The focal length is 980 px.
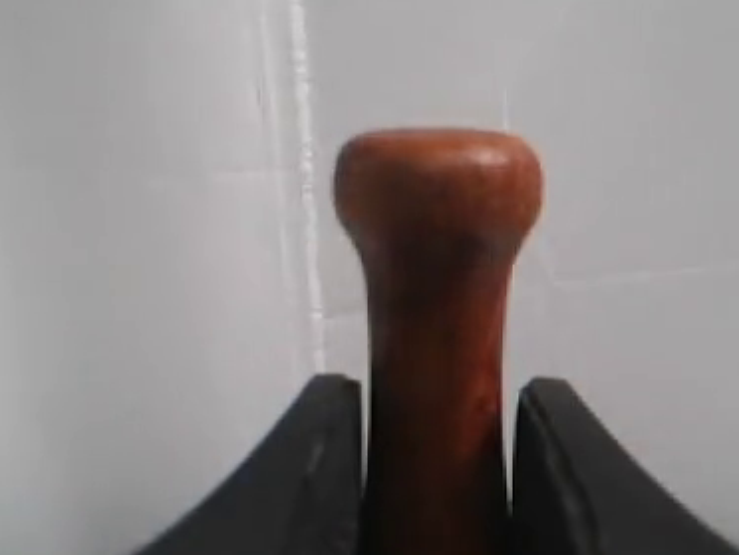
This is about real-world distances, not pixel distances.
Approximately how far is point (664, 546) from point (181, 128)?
17.25 inches

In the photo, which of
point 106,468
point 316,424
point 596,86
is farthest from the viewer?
point 106,468

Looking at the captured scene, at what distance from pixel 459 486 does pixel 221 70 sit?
394 mm

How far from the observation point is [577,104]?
0.459 m

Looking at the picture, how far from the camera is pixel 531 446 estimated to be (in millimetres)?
105

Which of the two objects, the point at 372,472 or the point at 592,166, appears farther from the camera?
the point at 592,166

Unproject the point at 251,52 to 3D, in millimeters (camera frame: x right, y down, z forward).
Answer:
(-57, -109, 475)

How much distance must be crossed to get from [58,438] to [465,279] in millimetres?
486

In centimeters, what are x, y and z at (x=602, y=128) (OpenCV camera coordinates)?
(11.1, -7.1, 45.9)

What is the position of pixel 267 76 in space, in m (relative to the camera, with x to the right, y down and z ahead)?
(-0.050, -0.099, 0.480)

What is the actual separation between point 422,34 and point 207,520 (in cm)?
40.7

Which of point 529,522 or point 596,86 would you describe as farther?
point 596,86

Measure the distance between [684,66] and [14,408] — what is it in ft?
1.287

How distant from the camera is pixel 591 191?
46.9 centimetres

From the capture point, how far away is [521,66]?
0.460 meters

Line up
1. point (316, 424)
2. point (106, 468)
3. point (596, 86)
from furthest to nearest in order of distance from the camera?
point (106, 468) > point (596, 86) > point (316, 424)

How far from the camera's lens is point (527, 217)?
4.31 inches

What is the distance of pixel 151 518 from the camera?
0.554 meters

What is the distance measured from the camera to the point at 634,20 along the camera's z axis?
17.37 inches

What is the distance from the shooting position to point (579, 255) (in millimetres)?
479

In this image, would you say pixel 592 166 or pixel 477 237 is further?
pixel 592 166

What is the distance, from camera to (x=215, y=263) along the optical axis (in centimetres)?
50.7

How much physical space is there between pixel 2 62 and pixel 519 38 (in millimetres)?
256
